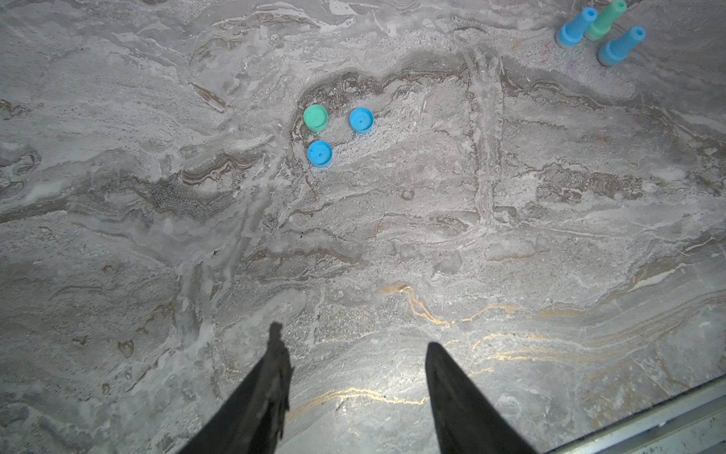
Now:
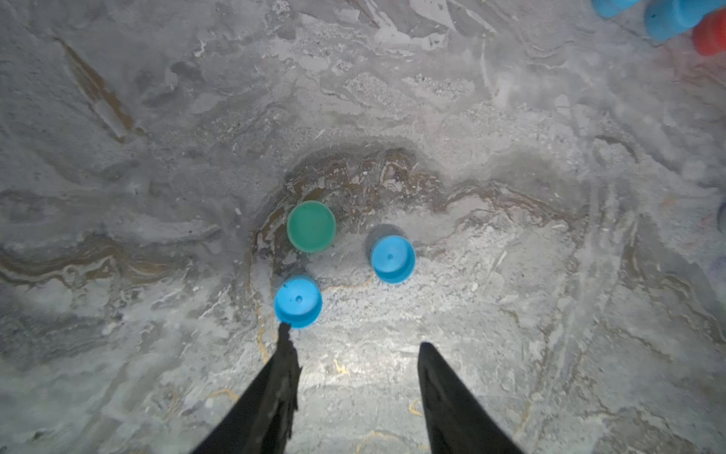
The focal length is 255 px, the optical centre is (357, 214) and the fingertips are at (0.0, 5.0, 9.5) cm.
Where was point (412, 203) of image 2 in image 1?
[364, 94]
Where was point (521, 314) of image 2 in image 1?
[449, 130]
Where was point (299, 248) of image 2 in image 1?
[312, 130]
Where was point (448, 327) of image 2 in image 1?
[407, 148]
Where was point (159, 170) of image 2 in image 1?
[240, 119]
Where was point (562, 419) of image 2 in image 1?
[504, 181]
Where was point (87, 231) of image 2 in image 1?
[217, 154]
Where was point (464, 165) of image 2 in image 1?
[385, 68]
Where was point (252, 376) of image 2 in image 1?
[308, 201]
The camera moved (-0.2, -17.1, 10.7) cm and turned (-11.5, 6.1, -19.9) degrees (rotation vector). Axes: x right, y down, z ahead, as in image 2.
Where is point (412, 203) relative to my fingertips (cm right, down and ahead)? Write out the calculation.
Match in image 1: (364, 94)
Lens distortion: small, but non-square pixels can throw off triangulation
Depth ≈ 15.6 cm
Right of the camera = (x − centre x) × depth ÷ focal length = (412 − 357) × 15.6 ÷ 255 = 3.4 cm
Down from the camera = (y − centre y) × depth ÷ focal length = (203 − 214) × 15.6 ÷ 255 = -0.7 cm
From the fingertips = (right, down, depth) − fingertips = (3.4, -0.7, 15.6) − (0.0, 5.0, 9.5) = (3.4, -5.7, 6.1) cm
Would closing now pinch that exact spot? no
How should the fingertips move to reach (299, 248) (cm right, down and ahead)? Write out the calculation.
Match in image 1: (312, 130)
Lens distortion: small
Without the rotation = (312, 130) rotated by (11.5, -6.1, 19.9) degrees = (323, 50)
Shift in y = 50 − 248 = -198 px
Pixels from centre = 50 − 214 = -164 px
Depth = (focal length × move down − pixels from centre × move ahead) ÷ shift = (255 × (-17.1) − (-164) × 10.7) ÷ (-198) = (-4360.5 − (-1754.8)) ÷ (-198) = -2605.7 ÷ (-198) = 13.2 cm
Right of the camera = (x − centre x) × depth ÷ focal length = (299 − 357) × 13.2 ÷ 255 = -3.0 cm
Down from the camera = (y − centre y) × depth ÷ focal length = (248 − 214) × 13.2 ÷ 255 = 1.8 cm
From the fingertips = (right, down, depth) − fingertips = (-3.0, 1.8, 13.2) − (0.0, 5.0, 9.5) = (-3.0, -3.2, 3.7) cm
Would closing now pinch that exact spot? no
